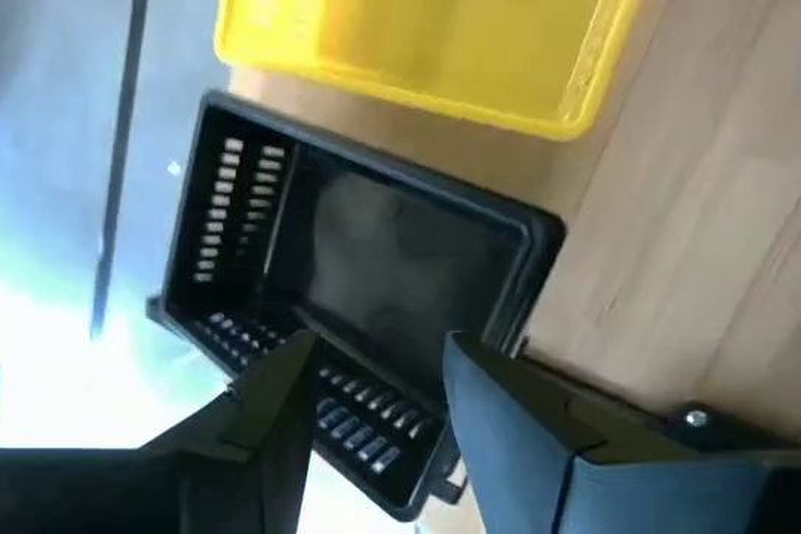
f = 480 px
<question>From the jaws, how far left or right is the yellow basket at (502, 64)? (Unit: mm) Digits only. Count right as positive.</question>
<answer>58</answer>
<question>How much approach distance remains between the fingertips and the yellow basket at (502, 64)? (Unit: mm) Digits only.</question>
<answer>131</answer>
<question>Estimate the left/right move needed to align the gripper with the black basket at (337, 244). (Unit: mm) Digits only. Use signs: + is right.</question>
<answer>-15</answer>
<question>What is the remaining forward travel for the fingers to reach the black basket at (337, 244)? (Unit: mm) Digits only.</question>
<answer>145</answer>
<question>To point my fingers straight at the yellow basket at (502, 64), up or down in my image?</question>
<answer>up</answer>
